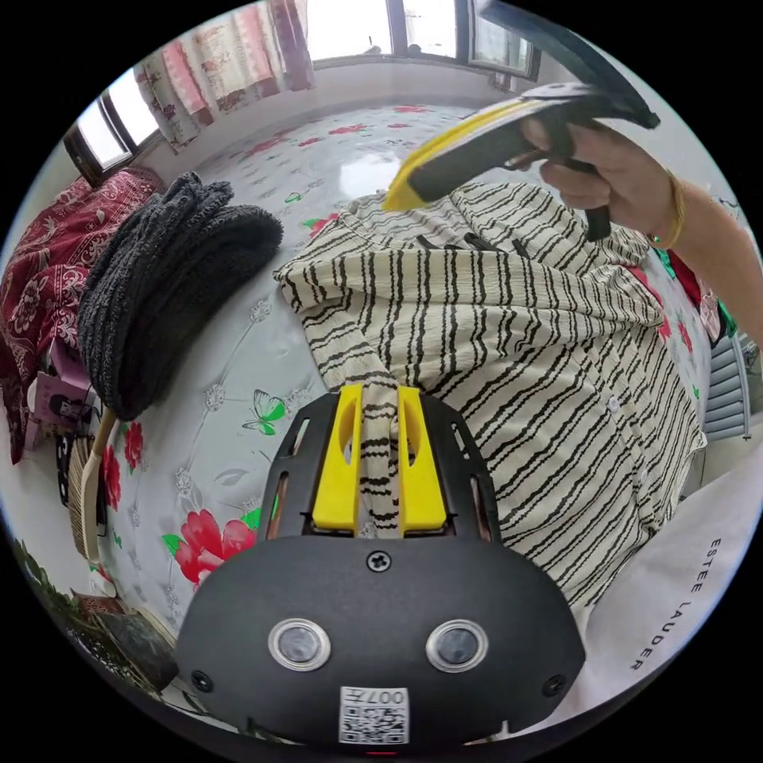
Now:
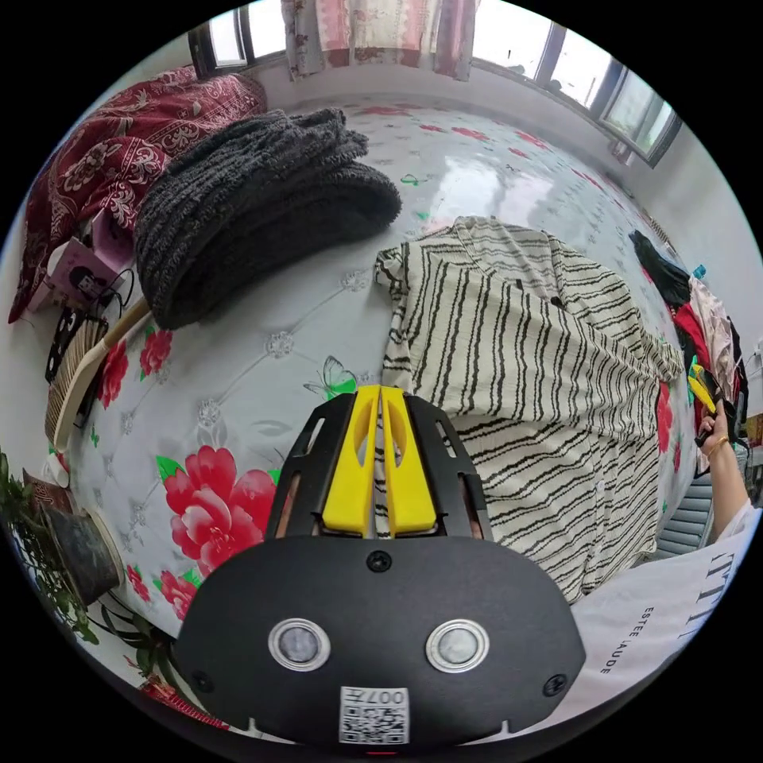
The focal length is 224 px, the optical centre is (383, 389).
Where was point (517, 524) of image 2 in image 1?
[527, 488]
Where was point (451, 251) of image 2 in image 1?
[341, 242]
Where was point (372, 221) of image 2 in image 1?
[259, 251]
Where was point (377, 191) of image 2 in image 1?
[252, 223]
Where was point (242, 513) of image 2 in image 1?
hidden
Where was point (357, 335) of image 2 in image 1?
[273, 360]
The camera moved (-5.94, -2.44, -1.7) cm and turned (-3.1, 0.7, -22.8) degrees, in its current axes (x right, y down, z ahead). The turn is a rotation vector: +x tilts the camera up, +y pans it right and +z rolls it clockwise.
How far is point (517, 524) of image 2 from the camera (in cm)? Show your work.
Match in image 1: (527, 488)
Lens distortion: too large to triangulate
Depth by eye: about 17.5 cm
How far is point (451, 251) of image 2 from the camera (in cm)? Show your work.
Match in image 1: (341, 242)
Lens distortion: too large to triangulate
Depth by eye: about 23.1 cm
